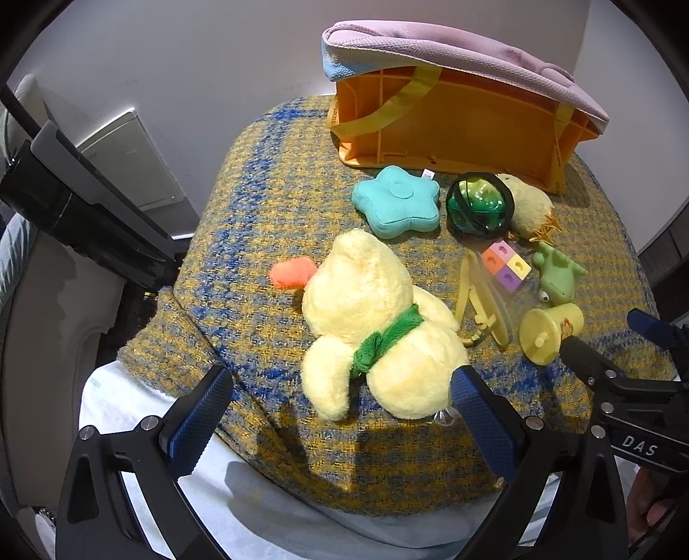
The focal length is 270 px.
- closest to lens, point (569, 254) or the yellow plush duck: the yellow plush duck
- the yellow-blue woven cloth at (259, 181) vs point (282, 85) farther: point (282, 85)
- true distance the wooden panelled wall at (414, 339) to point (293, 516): not in the image
